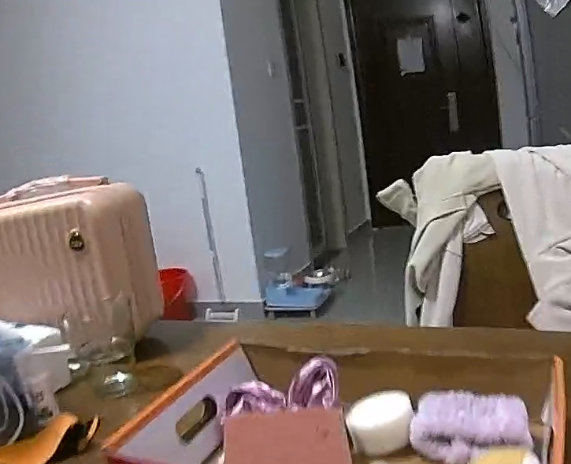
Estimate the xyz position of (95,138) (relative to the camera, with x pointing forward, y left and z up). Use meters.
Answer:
(3.269, 1.086, 0.573)

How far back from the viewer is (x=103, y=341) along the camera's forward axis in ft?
2.315

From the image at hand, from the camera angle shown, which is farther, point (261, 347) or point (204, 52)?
point (204, 52)

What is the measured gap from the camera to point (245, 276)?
316.3cm

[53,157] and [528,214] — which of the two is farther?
[53,157]

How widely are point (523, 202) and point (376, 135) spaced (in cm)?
386.2

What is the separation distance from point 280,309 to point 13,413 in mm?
2486

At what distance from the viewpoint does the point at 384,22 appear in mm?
4693

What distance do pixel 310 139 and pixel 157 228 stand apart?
1463 millimetres

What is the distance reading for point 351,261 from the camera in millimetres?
4136

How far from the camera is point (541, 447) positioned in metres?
0.435

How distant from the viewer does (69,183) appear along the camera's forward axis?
814 mm

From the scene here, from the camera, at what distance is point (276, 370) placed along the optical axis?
59.8cm

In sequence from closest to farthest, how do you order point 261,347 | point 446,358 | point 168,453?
point 168,453 < point 446,358 < point 261,347

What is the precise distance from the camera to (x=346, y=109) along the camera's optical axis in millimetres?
4769

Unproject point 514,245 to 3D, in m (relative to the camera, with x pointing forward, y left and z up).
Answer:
(1.184, -0.486, -0.015)

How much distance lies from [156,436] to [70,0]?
10.872 ft

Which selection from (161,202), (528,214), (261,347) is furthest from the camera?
(161,202)

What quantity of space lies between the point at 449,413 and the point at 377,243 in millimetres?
4182

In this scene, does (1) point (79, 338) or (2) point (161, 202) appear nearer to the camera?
(1) point (79, 338)

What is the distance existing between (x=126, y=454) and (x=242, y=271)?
9.030 ft

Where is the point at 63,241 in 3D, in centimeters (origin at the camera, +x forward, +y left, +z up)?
(74.2, 29.3, -0.5)

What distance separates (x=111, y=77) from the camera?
315.6 centimetres
